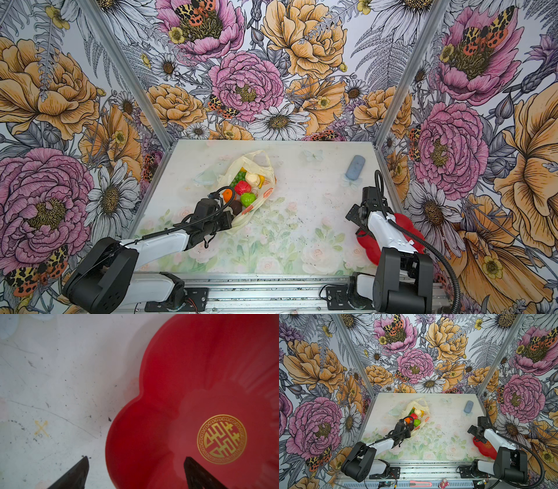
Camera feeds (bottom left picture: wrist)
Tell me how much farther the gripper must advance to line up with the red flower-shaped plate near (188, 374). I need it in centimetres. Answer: 5.2cm
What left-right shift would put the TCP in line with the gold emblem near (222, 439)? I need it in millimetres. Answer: right by 110mm
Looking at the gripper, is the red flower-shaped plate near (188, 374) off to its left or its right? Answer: right
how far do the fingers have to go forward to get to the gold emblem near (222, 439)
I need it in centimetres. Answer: 3.1cm
